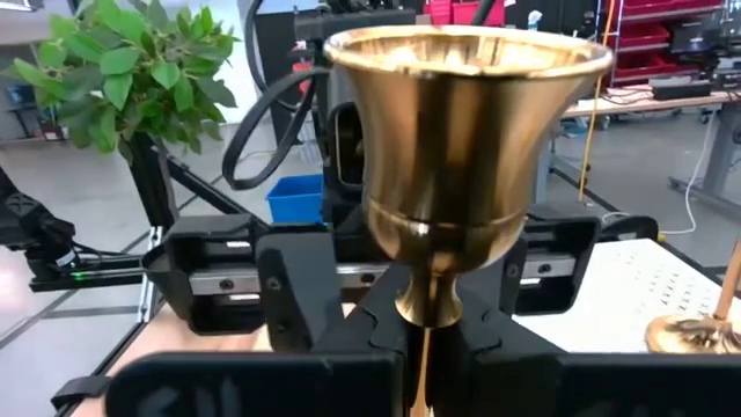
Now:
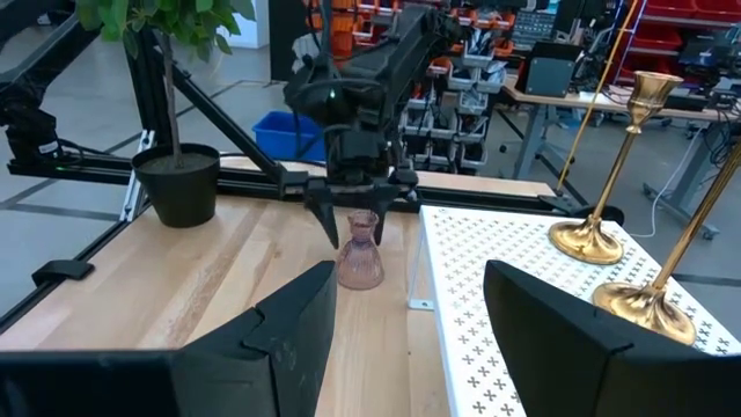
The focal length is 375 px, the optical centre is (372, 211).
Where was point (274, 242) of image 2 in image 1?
hidden
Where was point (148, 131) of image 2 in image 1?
[156, 227]
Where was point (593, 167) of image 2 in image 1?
[611, 170]
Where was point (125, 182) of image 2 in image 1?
[141, 281]
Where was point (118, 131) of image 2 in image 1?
[141, 223]
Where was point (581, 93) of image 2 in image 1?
[580, 102]
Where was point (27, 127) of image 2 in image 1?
[46, 244]
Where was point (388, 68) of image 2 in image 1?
moved
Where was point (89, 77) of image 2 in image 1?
[111, 177]
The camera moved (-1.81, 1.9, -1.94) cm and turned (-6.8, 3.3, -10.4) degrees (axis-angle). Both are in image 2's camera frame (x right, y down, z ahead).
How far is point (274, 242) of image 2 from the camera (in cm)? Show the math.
In image 1: hidden, so can't triangulate
Depth ≈ 55.7 cm
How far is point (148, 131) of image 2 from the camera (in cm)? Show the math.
In image 1: (156, 227)
Lens distortion: small
Without the rotation = (156, 227) rotated by (6.8, -3.3, 10.4) degrees = (129, 139)
Shift in x = 129 - 148 = -19 px
Pixels from centre = 129 - 372 = -243 px
Depth = (focal length * move right - pixels from centre * move ahead) / shift = (375 * (-1.81) - (-243) * (-1.94)) / (-19) = (-678.75 - 471.42) / (-19) = -1150.17 / (-19) = 60.5 cm
